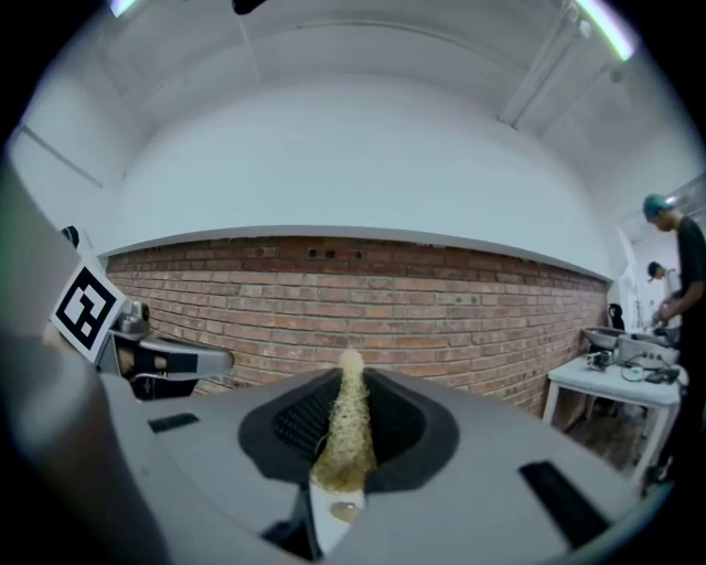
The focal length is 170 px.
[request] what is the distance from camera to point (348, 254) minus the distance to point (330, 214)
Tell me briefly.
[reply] 12.2 cm behind.
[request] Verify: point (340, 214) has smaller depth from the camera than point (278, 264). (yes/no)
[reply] yes
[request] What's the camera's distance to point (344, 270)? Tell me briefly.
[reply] Its depth is about 67.5 cm.
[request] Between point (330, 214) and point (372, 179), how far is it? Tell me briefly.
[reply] ~23.5 cm
